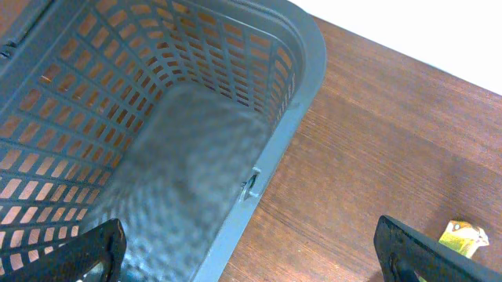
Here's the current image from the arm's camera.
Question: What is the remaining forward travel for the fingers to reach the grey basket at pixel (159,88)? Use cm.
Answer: 40.2 cm.

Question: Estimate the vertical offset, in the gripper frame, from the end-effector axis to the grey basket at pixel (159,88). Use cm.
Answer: Down: 4.9 cm.

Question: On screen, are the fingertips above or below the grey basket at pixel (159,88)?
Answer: Below.

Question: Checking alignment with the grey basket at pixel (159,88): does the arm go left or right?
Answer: Left.

